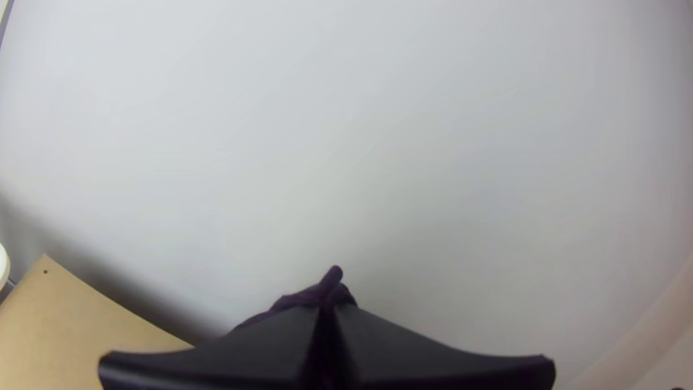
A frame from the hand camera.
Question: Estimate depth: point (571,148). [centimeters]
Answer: ~45.9 centimeters

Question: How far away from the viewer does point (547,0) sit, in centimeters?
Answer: ~36.1 centimeters

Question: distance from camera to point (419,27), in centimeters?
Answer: ~38.2 centimeters

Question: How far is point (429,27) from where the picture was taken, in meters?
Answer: ~0.382 meters

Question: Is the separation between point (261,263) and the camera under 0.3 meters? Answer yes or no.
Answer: No

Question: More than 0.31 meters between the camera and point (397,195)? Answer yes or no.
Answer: Yes

